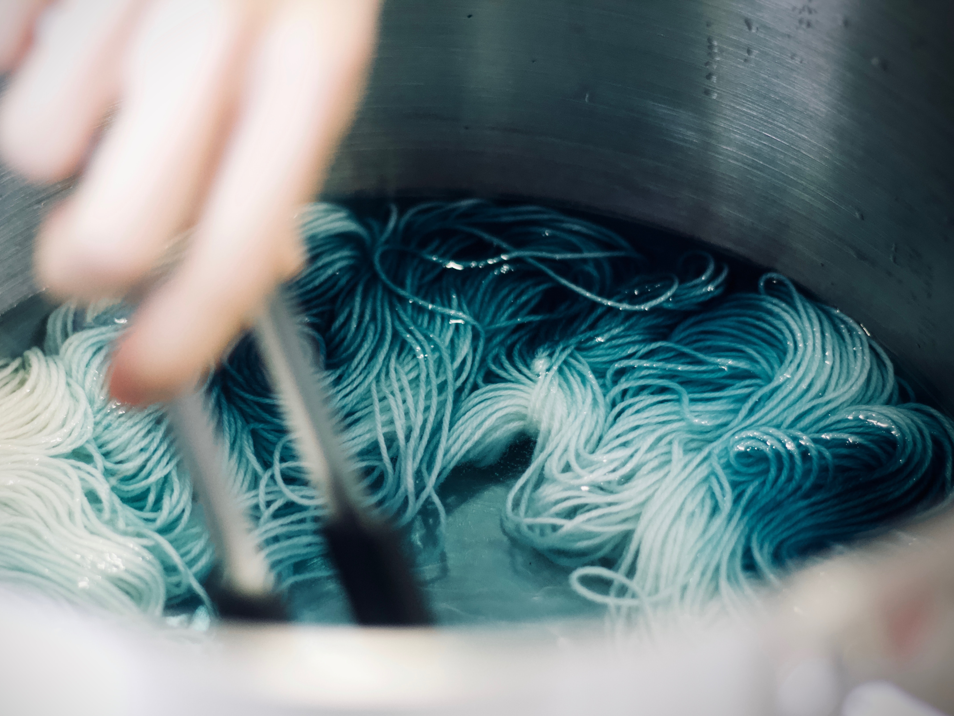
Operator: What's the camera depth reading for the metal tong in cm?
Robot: 59.4 cm, roughly.
